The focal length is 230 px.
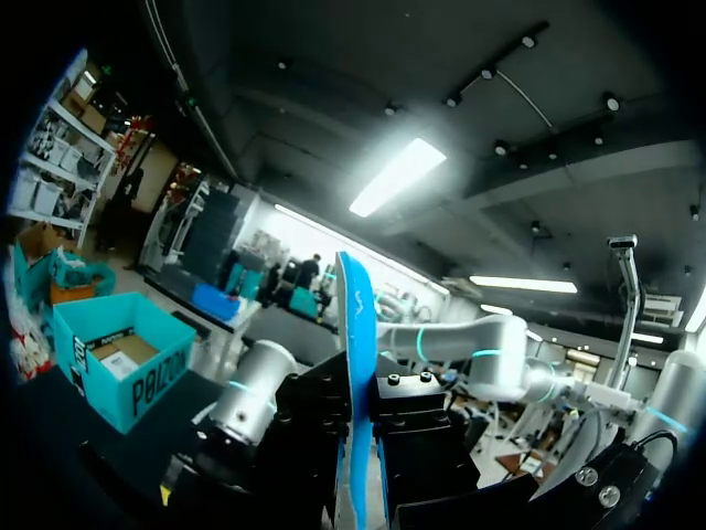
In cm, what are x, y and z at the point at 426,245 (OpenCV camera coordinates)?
(141.7, -55.5, 482.8)

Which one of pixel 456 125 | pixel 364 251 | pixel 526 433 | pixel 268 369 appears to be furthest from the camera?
pixel 364 251

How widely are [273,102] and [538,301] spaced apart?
6.218m

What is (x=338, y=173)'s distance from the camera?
11.869 feet

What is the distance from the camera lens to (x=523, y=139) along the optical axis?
61.27 inches

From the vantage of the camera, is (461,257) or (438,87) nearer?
(438,87)

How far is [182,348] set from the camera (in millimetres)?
524

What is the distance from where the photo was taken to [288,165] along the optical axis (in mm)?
3934

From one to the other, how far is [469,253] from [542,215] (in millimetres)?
1830

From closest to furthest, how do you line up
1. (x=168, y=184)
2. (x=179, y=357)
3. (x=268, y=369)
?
(x=268, y=369)
(x=179, y=357)
(x=168, y=184)

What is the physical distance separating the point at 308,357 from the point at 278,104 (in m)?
3.125

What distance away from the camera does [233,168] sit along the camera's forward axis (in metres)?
3.834

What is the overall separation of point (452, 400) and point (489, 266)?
309.5 centimetres

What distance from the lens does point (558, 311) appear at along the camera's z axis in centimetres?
393.1

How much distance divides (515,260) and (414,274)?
2207 millimetres

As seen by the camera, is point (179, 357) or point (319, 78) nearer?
point (179, 357)

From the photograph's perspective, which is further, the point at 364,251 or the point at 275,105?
the point at 364,251

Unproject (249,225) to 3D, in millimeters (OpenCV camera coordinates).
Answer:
(-2306, -963, 4454)

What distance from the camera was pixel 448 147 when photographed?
219.8 centimetres

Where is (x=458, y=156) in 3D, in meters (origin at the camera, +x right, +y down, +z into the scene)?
(1.117, -1.309, 2.251)

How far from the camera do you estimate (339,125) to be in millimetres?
2559

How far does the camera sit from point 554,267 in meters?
3.016

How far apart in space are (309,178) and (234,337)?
358.6 cm
